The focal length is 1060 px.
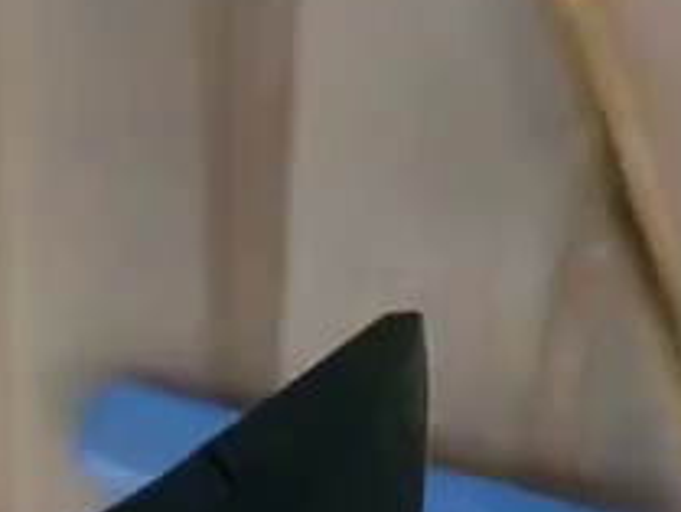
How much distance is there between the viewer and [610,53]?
0.122 m

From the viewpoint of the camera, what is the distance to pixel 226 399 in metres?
0.158

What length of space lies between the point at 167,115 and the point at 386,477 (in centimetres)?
7.6

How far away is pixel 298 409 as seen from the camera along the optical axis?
0.083 meters

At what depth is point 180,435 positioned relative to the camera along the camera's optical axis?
156mm

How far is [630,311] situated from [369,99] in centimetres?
4.3

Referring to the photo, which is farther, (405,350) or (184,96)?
(184,96)

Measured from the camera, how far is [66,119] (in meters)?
0.154

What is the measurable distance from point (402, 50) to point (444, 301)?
3.3cm

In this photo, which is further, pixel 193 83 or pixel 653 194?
pixel 193 83

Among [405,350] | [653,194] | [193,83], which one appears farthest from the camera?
[193,83]

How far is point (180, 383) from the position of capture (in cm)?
16.0

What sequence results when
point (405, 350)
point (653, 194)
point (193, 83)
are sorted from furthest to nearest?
point (193, 83), point (653, 194), point (405, 350)

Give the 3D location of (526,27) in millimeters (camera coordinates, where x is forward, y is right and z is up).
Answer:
(125, 22, 28)

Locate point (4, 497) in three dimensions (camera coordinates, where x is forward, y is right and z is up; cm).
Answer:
(17.9, -4.9, -3.6)

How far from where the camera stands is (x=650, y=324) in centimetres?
13.0

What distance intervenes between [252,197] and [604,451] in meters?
0.058

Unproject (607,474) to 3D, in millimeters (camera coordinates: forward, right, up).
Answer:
(138, 35, -29)

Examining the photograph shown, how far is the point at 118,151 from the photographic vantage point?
15.3cm

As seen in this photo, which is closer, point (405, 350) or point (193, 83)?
point (405, 350)

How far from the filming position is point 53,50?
152 mm

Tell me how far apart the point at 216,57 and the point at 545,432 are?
0.065 meters

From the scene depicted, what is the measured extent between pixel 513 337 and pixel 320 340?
27mm
